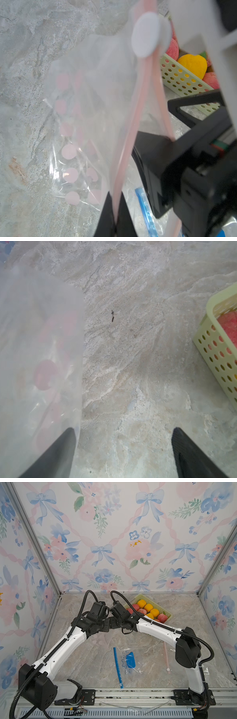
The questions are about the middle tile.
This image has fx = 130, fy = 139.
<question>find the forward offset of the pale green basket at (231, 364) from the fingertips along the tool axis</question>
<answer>77 mm more.</answer>
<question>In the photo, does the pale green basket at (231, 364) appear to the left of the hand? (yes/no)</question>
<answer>No.</answer>
